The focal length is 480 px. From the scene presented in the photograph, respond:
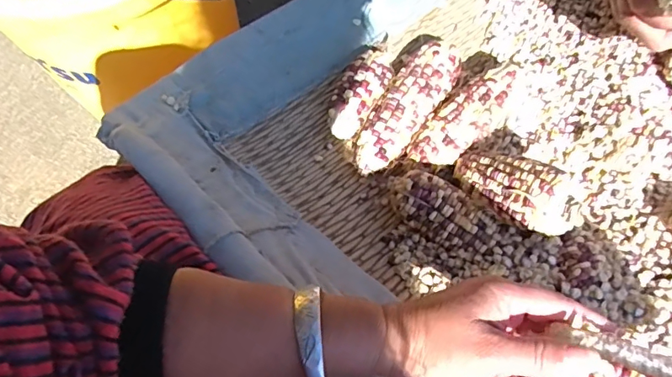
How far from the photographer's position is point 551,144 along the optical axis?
466 mm

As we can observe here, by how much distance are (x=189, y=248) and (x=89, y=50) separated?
0.321m

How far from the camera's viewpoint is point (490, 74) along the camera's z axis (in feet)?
1.491

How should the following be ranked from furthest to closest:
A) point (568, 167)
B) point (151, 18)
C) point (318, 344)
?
point (151, 18)
point (568, 167)
point (318, 344)

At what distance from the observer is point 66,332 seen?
0.206 m

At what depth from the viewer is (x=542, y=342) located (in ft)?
0.806

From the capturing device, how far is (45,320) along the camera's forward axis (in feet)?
0.658

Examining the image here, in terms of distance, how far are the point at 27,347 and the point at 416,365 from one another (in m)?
0.177

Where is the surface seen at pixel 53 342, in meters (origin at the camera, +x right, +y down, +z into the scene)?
(-0.118, 0.065, 0.201)

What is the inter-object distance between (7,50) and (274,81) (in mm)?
651

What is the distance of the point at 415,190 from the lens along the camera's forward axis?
1.341 ft

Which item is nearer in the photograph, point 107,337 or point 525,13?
point 107,337

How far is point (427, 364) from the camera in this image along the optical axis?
0.813 feet

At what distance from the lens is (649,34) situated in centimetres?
39.4

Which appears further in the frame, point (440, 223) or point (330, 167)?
point (330, 167)

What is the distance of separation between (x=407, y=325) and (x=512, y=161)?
0.635 feet

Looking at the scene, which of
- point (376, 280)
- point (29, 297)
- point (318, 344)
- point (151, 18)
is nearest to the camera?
point (29, 297)

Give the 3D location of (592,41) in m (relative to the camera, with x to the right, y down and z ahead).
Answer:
(0.257, -0.147, 0.481)

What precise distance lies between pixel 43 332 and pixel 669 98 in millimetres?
515

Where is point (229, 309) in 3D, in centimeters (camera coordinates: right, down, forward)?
(-5.4, 6.1, 24.2)

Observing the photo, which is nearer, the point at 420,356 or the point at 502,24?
the point at 420,356

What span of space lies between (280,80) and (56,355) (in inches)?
14.00

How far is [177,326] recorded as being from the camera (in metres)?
0.236
